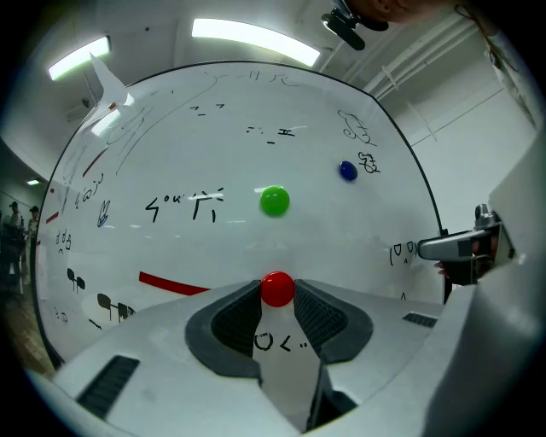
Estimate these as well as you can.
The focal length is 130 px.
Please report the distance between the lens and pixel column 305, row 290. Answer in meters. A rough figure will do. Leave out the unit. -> 0.09
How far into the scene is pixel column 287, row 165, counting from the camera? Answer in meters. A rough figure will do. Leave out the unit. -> 0.15
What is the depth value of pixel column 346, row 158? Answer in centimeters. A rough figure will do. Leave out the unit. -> 17
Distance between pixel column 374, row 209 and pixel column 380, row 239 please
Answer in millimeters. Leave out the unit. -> 43
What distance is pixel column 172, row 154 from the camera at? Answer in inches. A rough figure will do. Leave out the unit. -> 5
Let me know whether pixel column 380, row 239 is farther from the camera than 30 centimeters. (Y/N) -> N.
